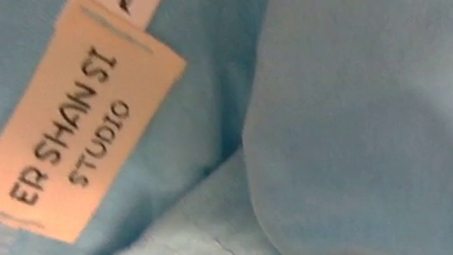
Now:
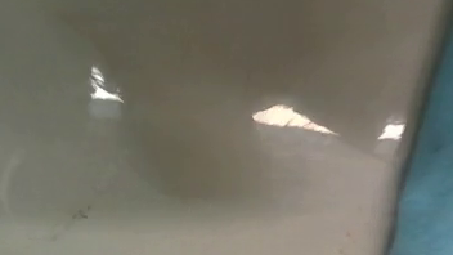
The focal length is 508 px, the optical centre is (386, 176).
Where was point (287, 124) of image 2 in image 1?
out of view
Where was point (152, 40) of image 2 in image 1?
out of view
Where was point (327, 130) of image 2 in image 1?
out of view
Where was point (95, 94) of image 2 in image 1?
out of view
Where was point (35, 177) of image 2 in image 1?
out of view
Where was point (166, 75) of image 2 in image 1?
out of view
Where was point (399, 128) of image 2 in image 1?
out of view
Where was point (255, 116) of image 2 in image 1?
out of view
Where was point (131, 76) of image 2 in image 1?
out of view
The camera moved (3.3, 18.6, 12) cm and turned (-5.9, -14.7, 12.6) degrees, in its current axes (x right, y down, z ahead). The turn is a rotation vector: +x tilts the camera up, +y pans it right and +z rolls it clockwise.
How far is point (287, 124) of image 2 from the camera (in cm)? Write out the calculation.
In image 1: out of view, so can't triangulate
Depth: about 10.6 cm
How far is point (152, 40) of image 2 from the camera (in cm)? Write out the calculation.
In image 1: out of view, so can't triangulate
Depth: about 9.0 cm
